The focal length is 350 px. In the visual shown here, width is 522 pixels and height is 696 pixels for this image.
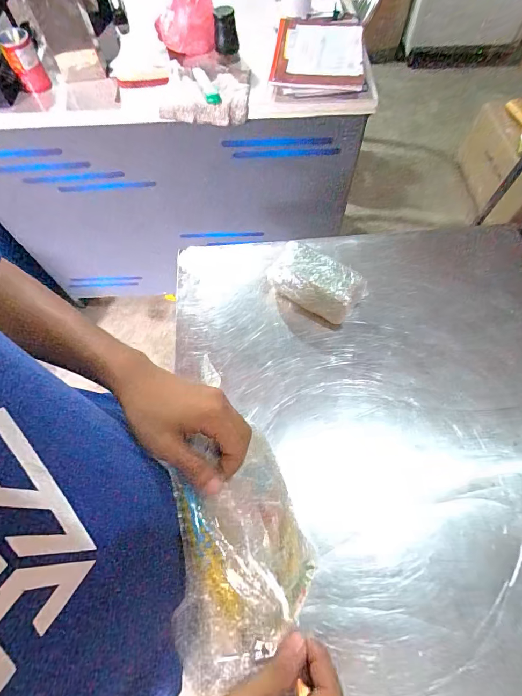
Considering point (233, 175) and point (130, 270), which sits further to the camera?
point (130, 270)

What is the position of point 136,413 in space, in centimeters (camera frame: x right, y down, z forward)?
(-10.7, 5.7, 30.6)

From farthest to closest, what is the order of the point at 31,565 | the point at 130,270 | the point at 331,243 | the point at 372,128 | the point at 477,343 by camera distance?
1. the point at 372,128
2. the point at 130,270
3. the point at 331,243
4. the point at 477,343
5. the point at 31,565

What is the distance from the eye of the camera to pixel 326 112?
80.7 centimetres

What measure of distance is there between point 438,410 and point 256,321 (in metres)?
0.364

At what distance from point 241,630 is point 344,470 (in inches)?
12.60

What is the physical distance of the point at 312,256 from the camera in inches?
25.83

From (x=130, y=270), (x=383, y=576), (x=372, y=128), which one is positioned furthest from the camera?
(x=372, y=128)

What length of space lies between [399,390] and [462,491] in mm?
180

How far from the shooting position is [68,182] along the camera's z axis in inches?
41.37

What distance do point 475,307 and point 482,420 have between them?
232 mm

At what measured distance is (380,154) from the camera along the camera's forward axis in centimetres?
185.8

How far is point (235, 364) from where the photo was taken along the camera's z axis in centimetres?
66.3

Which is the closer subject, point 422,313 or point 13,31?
point 422,313

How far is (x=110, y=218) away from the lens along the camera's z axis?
1180 millimetres

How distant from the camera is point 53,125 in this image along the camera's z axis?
873 millimetres

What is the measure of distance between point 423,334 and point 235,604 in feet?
1.820

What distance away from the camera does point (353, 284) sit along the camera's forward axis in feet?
2.054

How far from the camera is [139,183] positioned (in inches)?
41.46

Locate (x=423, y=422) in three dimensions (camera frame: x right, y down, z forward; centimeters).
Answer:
(27.6, 12.7, 60.1)

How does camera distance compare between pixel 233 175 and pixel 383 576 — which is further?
pixel 233 175

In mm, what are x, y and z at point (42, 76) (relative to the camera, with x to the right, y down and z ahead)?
(-529, -658, 858)

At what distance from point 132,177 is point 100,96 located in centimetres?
20.2
